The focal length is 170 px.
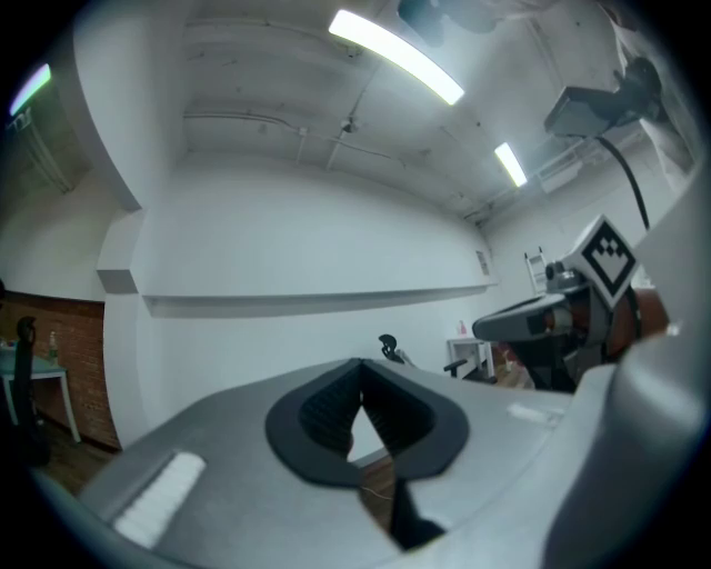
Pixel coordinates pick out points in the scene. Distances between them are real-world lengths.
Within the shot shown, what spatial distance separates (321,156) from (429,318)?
214.2 centimetres

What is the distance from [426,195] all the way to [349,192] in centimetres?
131.7

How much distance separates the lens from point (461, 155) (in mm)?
1681

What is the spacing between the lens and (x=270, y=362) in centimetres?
101.6

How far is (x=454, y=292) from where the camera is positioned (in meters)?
2.171

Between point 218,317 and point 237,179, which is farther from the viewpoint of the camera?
point 237,179

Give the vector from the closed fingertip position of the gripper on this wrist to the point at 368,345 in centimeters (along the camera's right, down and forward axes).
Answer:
(8.9, 51.2, 127.2)

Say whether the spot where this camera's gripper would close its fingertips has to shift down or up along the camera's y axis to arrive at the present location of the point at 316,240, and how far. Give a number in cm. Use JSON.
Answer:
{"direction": "up", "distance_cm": 36.8}

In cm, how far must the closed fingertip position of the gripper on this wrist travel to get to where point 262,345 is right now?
120.2

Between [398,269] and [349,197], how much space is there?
902mm

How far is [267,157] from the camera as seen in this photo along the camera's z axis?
1.347 m

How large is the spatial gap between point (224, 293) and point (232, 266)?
0.635 feet

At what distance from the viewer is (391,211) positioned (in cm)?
187.8

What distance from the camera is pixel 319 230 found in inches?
53.42

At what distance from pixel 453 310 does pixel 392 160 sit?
80.27 inches

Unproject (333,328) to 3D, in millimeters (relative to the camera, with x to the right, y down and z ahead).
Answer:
(-185, 391, 1297)

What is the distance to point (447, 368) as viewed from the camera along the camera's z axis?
119.9cm

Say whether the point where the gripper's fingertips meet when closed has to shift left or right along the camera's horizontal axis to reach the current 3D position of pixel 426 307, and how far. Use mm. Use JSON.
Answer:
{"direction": "right", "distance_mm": 781}

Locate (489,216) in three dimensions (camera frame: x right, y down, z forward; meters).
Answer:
(2.792, -1.340, 2.872)

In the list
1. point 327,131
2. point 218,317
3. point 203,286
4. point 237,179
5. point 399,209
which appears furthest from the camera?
point 399,209

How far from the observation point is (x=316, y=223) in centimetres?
135.9

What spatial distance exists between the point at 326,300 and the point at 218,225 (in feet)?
3.316

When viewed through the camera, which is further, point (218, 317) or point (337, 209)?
point (337, 209)

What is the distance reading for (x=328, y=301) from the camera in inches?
52.82

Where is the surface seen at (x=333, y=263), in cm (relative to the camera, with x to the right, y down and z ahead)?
(-18.5, -12.5, 132.2)

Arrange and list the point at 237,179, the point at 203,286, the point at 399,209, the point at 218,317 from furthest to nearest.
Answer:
the point at 399,209
the point at 237,179
the point at 218,317
the point at 203,286
